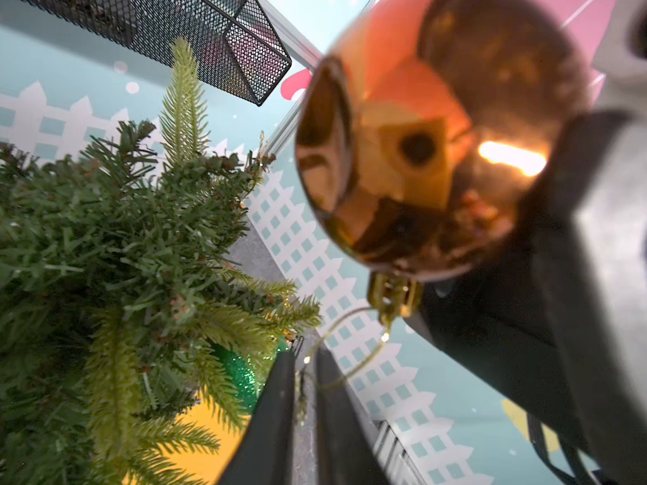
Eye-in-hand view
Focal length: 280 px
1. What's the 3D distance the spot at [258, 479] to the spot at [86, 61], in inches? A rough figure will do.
Estimated: 22in.
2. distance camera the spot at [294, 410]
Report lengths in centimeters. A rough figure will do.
Close to 7cm.
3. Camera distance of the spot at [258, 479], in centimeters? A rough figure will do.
I'd estimate 5cm.
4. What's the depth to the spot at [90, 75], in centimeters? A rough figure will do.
39cm from the camera.
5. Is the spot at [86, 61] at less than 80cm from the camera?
yes
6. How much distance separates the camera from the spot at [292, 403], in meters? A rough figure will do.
Looks like 0.07m.
